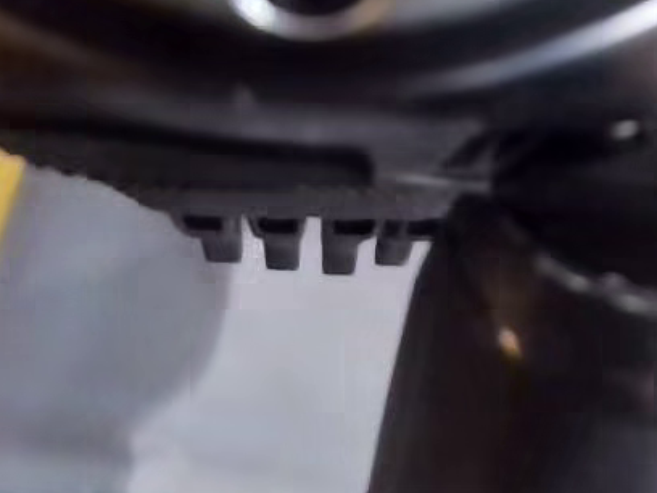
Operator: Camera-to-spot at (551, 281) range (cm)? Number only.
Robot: 4.5
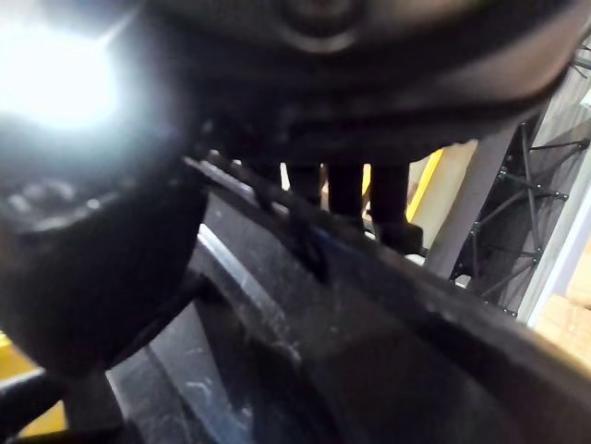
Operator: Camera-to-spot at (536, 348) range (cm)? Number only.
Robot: 5.1
